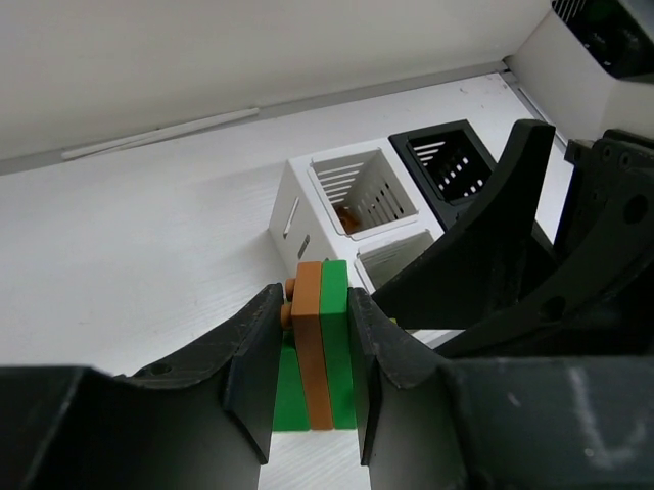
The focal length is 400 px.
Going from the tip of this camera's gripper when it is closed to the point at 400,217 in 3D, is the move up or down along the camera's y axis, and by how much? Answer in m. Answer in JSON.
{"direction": "up", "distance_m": 0.048}

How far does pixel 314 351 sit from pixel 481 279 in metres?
0.09

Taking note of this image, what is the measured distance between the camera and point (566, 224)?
0.16 metres

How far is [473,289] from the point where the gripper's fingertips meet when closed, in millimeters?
84

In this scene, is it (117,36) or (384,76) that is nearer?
(117,36)

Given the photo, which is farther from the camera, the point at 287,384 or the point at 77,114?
the point at 77,114

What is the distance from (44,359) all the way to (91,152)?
0.748 feet

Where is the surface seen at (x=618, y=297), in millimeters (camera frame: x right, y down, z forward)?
(77, 13, 106)

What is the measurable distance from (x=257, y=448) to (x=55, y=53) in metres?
0.41

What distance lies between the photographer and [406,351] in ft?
0.27

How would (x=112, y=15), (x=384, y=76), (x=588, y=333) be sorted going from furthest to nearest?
(x=384, y=76) → (x=112, y=15) → (x=588, y=333)

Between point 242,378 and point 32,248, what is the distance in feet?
1.32

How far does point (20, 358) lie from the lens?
1.112 feet

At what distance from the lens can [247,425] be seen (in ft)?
0.27

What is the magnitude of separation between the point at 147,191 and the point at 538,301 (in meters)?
0.42

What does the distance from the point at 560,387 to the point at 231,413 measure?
5.5cm

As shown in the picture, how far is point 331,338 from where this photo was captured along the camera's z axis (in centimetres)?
13.5

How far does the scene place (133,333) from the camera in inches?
14.63

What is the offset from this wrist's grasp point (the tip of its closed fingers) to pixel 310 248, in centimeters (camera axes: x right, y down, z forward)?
(-1.2, -1.8, 21.1)

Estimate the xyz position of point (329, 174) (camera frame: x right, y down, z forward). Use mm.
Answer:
(0, -72, 378)

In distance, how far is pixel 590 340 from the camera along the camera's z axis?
0.12 meters

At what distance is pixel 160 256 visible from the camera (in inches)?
16.12

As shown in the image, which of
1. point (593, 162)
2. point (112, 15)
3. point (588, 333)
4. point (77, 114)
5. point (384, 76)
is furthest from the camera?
point (384, 76)

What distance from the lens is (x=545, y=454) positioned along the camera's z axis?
1.15 inches

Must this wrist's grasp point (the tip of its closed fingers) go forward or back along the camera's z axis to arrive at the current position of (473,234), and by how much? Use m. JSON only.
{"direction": "forward", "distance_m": 0.028}

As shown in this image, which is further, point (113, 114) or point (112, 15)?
point (113, 114)

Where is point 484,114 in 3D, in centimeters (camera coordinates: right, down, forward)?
(25.6, -22.4, 65.6)
